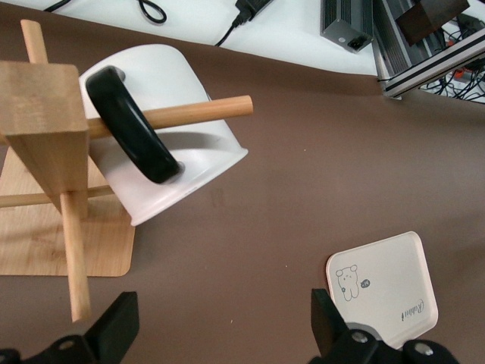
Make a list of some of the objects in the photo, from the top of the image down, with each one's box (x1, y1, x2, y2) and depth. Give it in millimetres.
- gray power supply: [321, 0, 373, 52]; 671 mm
- dark brown block: [396, 0, 469, 46]; 724 mm
- wooden mug rack: [0, 20, 252, 322]; 375 mm
- aluminum frame: [381, 29, 485, 98]; 601 mm
- white dustpan: [80, 45, 248, 226]; 166 mm

